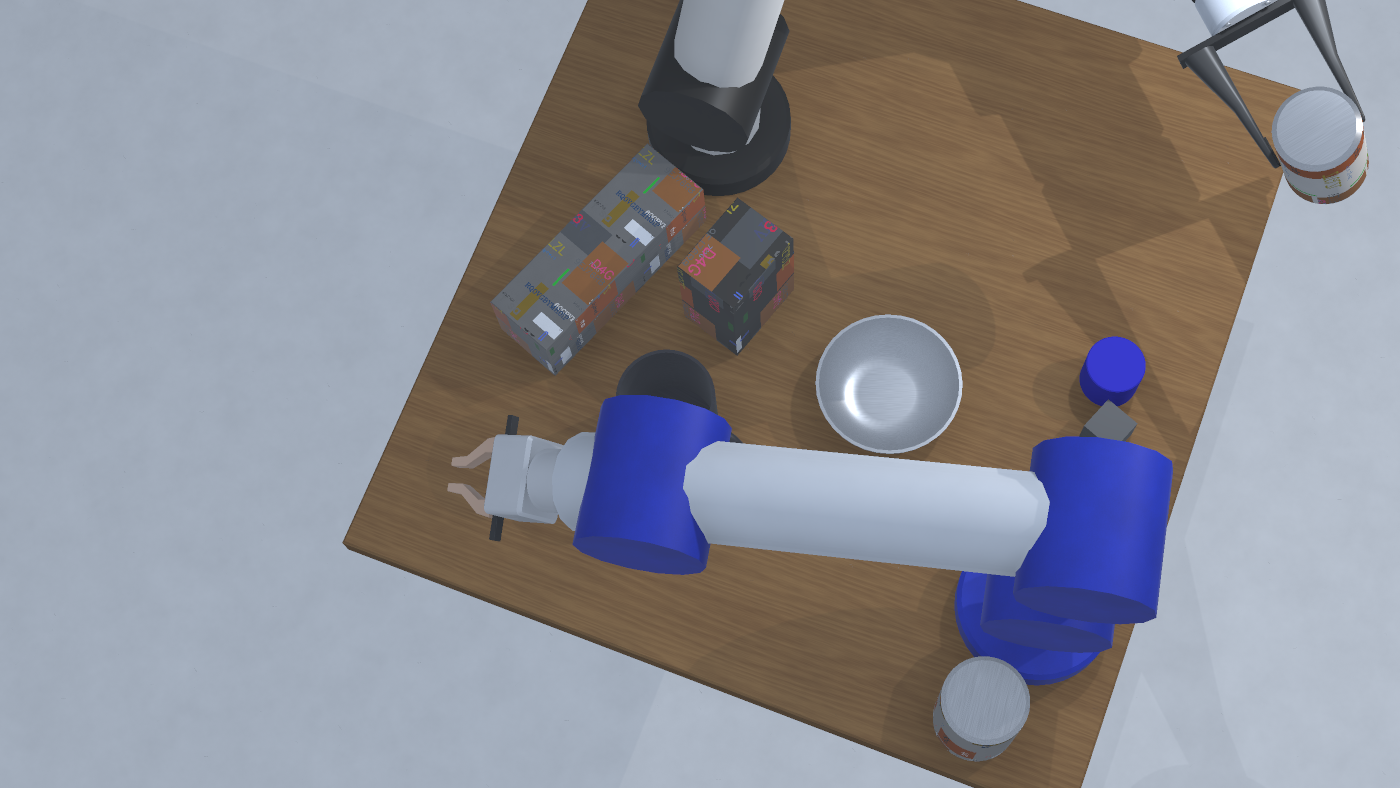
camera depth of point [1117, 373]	1.79 m
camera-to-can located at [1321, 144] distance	1.49 m
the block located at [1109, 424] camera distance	1.79 m
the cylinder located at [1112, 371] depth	1.79 m
